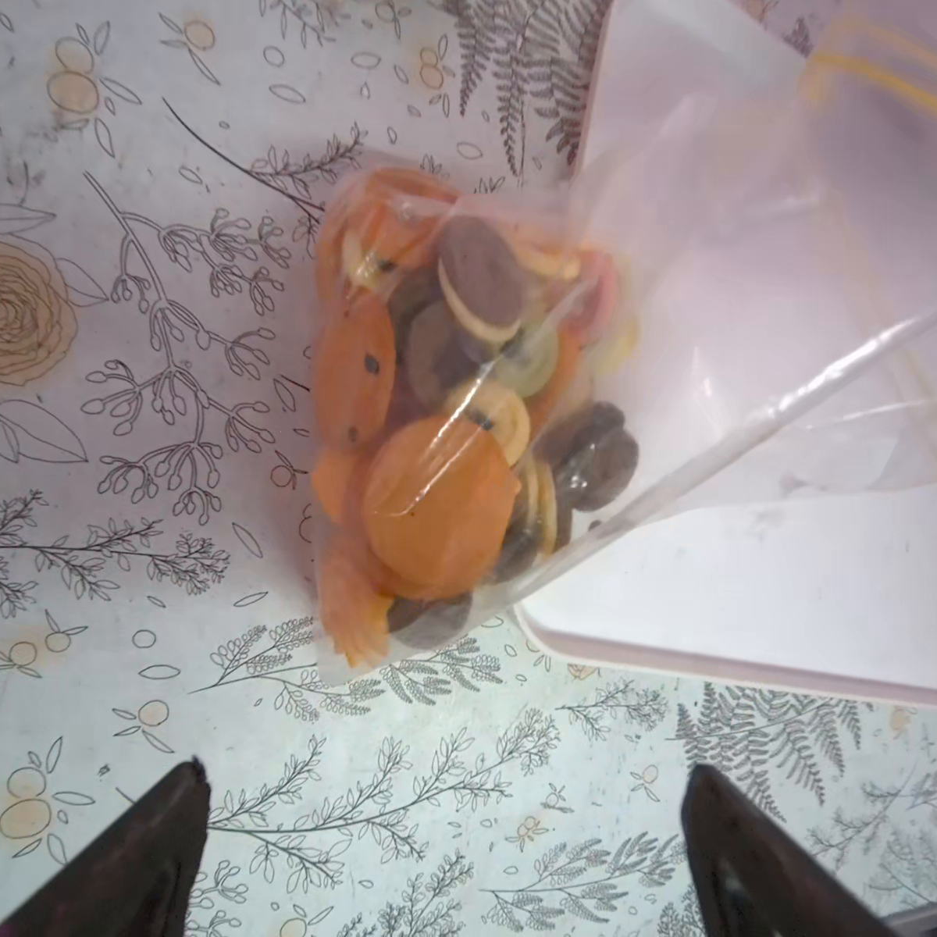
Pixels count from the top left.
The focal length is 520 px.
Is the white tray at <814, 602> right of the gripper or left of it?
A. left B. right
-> B. right
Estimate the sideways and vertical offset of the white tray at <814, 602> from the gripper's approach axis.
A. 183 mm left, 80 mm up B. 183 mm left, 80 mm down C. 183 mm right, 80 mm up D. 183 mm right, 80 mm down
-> D. 183 mm right, 80 mm down
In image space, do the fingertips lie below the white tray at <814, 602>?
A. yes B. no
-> A. yes
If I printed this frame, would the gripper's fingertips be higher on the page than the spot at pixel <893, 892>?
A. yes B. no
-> A. yes
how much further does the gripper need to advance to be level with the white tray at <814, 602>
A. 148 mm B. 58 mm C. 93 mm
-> A. 148 mm
